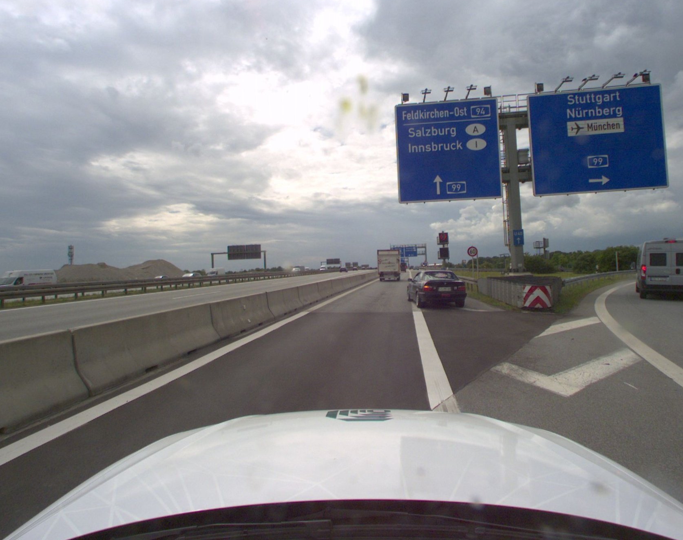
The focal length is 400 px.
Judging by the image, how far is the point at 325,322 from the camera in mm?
10900

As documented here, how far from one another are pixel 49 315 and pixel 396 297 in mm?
13922

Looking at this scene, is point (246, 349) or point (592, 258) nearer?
point (246, 349)

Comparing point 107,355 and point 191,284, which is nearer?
point 107,355

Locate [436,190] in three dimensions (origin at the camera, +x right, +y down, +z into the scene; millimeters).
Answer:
(5431, -4421, 22063)

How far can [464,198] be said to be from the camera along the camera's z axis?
21894 millimetres

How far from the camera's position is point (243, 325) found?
31.7ft

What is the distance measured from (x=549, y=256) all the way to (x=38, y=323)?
7869 cm

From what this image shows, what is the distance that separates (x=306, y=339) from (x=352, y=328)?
5.47ft

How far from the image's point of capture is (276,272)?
2288 inches

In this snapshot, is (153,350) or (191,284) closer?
(153,350)

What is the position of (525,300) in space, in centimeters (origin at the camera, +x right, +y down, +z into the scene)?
(594, 96, 1254)

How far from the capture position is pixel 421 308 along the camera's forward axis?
13.8 m

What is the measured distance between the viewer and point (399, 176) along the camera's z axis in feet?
73.3

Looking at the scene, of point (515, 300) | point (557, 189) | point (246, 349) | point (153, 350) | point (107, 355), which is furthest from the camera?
point (557, 189)

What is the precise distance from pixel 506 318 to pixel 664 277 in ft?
33.4

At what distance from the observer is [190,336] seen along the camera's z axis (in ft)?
24.5

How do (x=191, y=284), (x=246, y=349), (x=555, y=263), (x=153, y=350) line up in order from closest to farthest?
1. (x=153, y=350)
2. (x=246, y=349)
3. (x=191, y=284)
4. (x=555, y=263)

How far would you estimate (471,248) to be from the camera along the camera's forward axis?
2881 cm

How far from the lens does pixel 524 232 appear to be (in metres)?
21.5

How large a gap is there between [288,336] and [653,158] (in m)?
22.6

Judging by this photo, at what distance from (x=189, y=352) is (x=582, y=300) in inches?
600

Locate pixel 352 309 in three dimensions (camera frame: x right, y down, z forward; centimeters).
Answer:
(43, 138, 1393)
